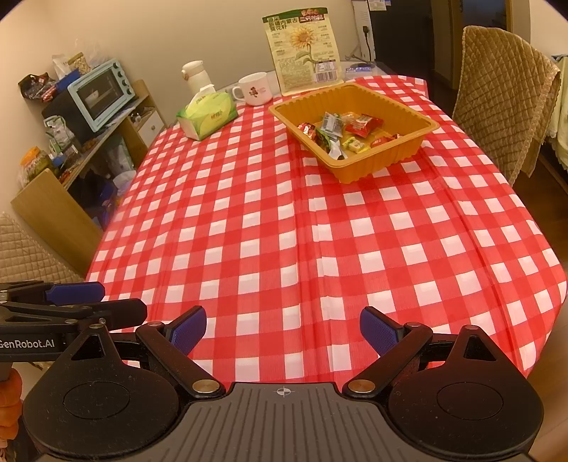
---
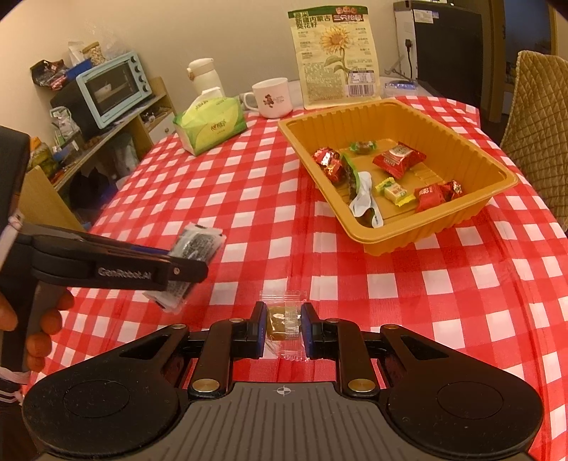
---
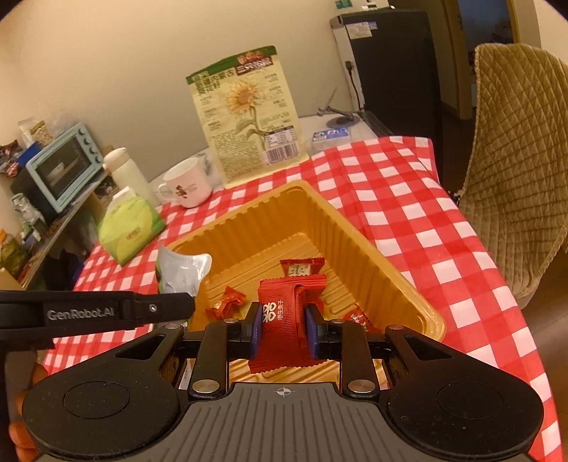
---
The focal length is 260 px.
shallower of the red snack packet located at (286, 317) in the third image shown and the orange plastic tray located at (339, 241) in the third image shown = the red snack packet
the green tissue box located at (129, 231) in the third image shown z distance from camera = 18 inches
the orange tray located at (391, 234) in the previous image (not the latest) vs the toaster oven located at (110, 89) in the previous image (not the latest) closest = the orange tray
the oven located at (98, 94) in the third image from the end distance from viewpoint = 38 inches
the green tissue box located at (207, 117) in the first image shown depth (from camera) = 24 inches
